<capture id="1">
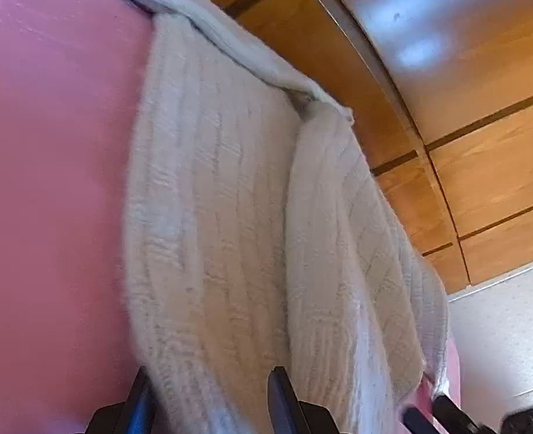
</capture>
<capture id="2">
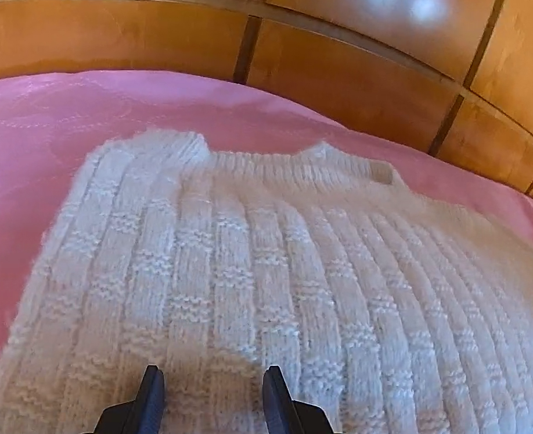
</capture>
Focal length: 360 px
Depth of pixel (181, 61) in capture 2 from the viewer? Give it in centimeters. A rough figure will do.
It's 44 cm away.
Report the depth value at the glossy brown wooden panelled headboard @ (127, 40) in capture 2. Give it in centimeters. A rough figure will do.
I'd say 41 cm.
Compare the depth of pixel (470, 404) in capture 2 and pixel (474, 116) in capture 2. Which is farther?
Pixel (474, 116) in capture 2 lies farther out.
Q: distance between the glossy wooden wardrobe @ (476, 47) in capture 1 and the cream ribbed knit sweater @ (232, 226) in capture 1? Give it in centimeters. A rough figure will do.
About 54 cm apart.
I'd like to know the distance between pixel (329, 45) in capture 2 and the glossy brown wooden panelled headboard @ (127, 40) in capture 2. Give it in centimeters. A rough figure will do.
It's about 27 cm.
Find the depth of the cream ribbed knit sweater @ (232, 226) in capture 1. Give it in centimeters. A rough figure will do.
About 18 cm from the camera.
